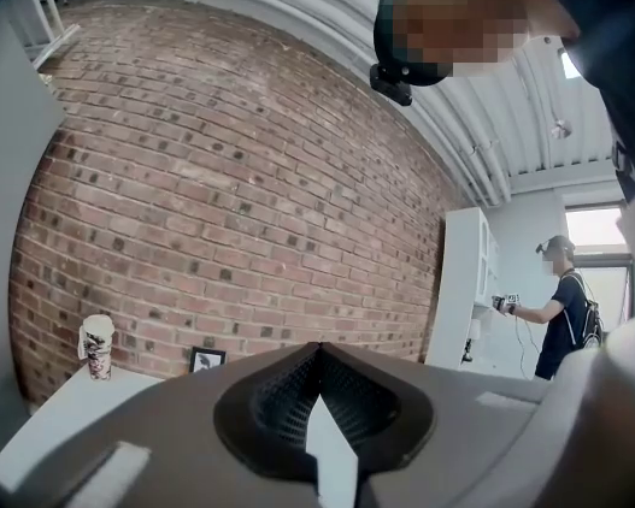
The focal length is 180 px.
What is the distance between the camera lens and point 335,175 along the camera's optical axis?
2.481 ft

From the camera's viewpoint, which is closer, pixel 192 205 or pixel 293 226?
pixel 192 205

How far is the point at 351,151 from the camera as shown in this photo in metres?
0.807

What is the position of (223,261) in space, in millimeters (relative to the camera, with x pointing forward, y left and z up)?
(534, 294, -24)

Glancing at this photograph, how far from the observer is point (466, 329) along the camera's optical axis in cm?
87.5

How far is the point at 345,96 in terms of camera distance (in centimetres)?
81.0

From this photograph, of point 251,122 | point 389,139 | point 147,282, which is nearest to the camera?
point 147,282

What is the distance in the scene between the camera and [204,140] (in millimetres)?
494

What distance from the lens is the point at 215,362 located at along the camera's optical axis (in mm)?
482

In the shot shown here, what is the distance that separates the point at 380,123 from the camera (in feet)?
3.085

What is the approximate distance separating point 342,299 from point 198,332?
0.559 m

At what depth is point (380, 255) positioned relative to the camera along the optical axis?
2.896 ft

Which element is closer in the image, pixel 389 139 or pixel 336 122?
pixel 336 122

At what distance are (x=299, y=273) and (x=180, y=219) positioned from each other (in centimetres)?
43.6

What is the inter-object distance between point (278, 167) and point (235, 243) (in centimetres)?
31.8

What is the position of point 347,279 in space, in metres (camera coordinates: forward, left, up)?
(0.776, -0.130, -0.112)

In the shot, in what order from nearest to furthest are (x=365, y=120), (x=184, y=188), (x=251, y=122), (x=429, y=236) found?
(x=184, y=188) < (x=251, y=122) < (x=365, y=120) < (x=429, y=236)

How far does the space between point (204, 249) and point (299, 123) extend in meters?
0.626

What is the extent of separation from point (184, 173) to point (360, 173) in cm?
73.4

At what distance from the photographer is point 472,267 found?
946 mm

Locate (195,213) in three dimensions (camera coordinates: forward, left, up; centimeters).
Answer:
(49.2, 37.3, 12.5)

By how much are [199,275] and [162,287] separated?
121mm

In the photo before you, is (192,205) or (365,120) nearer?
(192,205)
